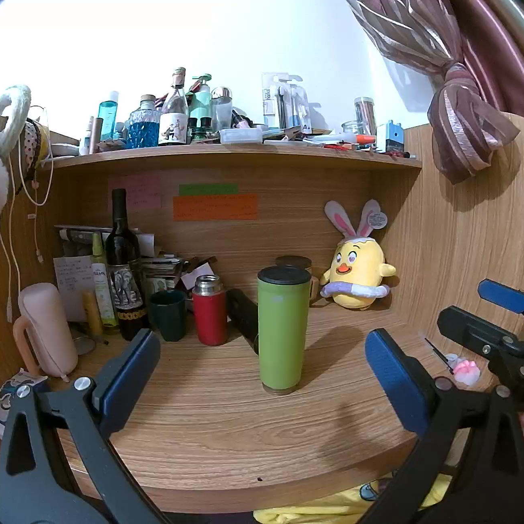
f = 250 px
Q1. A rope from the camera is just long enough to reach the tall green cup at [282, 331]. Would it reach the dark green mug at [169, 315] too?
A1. No.

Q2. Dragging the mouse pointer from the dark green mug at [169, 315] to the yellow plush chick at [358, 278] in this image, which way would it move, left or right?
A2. Right.

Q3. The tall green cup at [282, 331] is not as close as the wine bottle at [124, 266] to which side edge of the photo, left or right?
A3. Left.

